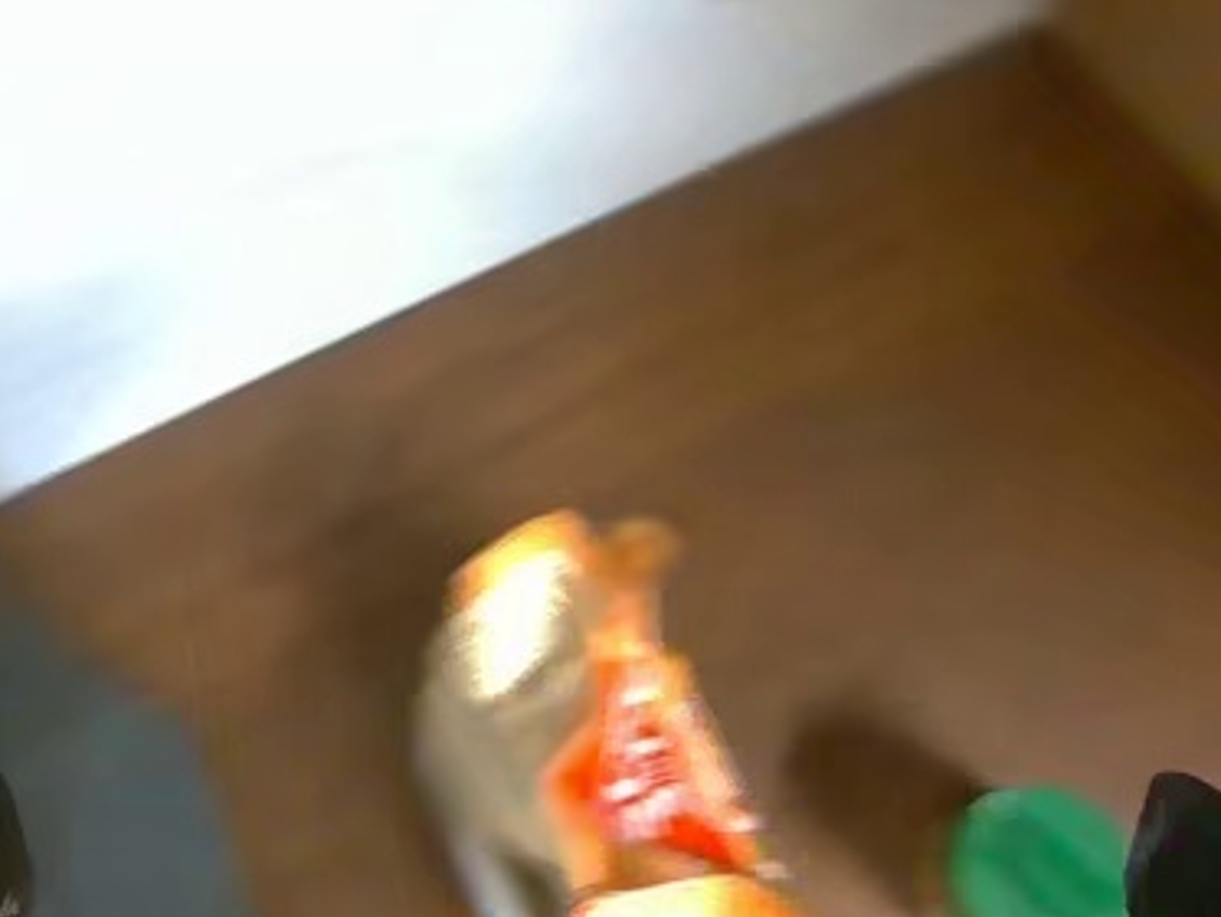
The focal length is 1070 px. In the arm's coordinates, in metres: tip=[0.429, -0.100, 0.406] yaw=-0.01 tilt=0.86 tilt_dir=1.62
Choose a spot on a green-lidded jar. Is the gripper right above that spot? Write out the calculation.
Green-lidded jar: at (1032, 859)
Going straight down, the gripper lands at: (647, 898)
Error right in the image ≈ 0.142 m
Error up in the image ≈ 0.016 m
Image right, in the arm's axes = (cos(yaw), sin(yaw)) = (cos(-0.01), sin(-0.01)) = (1.000, -0.010)
Image up, in the arm's axes = (-sin(yaw), cos(yaw)) = (0.010, 1.000)
Move = error right × image right + error up × image up = 0.142 × (1.000, -0.010) + 0.016 × (0.010, 1.000) = (0.142, 0.015) m
Goal = tip + move = (0.429, -0.100) + (0.142, 0.015) = (0.571, -0.085) m
Distance to move = √(0.142² + 0.015²) = 0.143 m
Lined up (within 0.02 m)? 0.143 ≥ 0.02, so no
